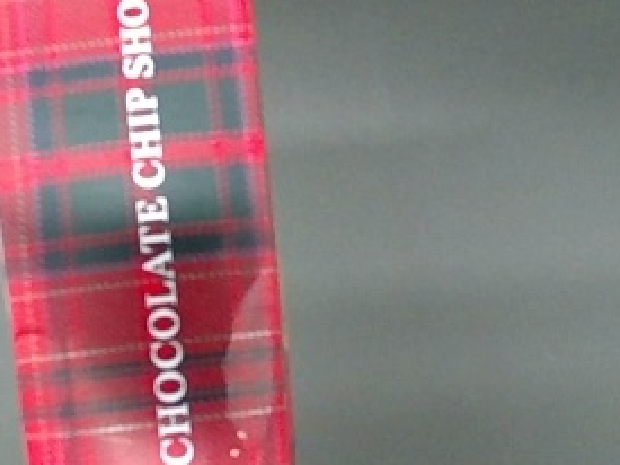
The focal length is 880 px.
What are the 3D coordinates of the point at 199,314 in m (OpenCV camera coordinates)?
(-0.015, 0.011, 0.118)

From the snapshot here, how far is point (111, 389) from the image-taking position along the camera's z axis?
0.382ft

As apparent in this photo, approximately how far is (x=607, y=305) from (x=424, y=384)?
0.11m

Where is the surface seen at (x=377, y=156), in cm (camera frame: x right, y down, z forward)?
(3.5, -3.9, 46.3)

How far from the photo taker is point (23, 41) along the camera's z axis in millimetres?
121

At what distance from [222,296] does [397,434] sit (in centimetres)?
37.3

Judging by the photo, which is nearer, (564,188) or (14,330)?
(14,330)

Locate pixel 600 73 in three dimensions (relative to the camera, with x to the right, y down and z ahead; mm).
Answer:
(151, -82, 468)

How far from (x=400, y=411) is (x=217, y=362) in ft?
1.21

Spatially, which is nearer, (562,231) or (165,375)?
(165,375)

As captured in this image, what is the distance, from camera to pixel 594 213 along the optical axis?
0.47 metres

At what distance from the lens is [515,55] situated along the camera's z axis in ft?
1.52

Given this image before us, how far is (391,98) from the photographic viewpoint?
46.2cm

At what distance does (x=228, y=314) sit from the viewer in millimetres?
118

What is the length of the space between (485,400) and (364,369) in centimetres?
6.8

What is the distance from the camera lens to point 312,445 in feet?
1.54

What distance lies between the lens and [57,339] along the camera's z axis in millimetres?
117

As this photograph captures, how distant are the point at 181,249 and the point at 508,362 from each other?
38.2 centimetres

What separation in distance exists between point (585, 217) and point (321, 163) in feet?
0.47

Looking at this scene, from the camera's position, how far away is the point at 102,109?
4.74 inches
